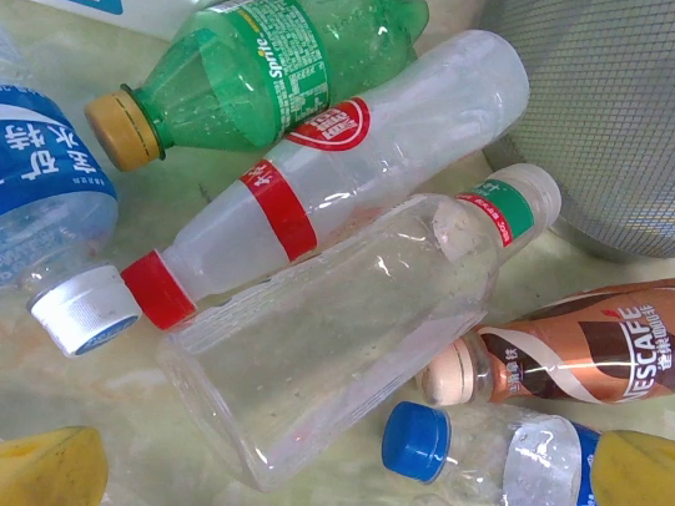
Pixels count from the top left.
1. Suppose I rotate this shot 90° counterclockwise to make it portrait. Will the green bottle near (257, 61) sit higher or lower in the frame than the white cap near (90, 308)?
higher
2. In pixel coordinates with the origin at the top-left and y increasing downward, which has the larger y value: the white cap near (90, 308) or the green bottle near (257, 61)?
the white cap
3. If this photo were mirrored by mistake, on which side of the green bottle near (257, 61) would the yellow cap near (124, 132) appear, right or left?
right
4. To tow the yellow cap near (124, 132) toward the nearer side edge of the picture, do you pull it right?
no
